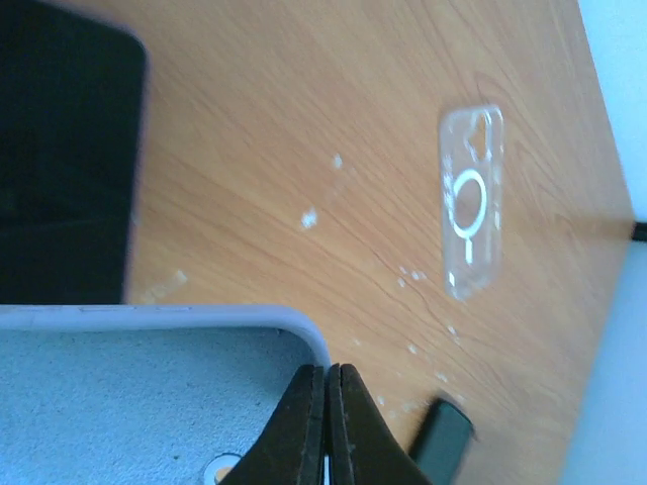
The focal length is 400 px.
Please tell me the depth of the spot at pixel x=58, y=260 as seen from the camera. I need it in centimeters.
Approximately 14.5 centimeters.
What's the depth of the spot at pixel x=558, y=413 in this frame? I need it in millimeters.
The spot at pixel x=558, y=413 sits about 582 millimeters away.
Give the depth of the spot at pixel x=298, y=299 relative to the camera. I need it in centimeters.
I'd estimate 22.7 centimeters.
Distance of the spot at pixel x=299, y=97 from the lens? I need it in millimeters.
About 208 millimeters.
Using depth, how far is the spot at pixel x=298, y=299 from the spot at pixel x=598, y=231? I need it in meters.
I'd say 0.562 meters.
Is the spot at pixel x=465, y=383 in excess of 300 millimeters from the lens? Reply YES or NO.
YES.
